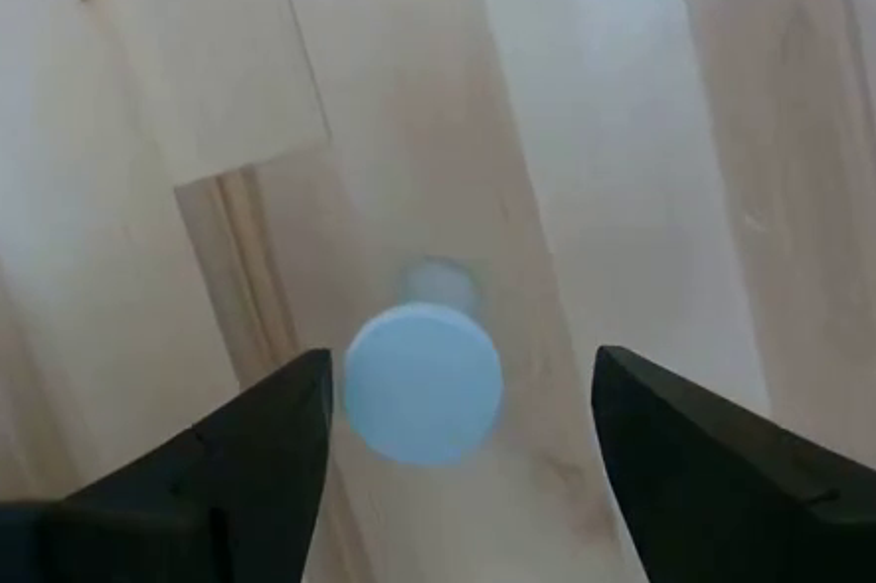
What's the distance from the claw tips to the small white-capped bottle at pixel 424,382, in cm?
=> 0.9
